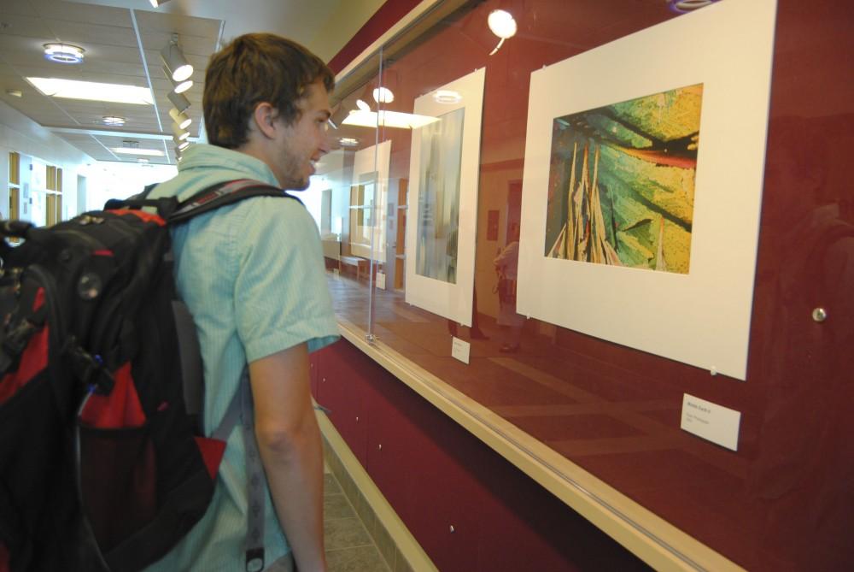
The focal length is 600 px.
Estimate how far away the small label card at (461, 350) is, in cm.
255.3
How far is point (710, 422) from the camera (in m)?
1.27
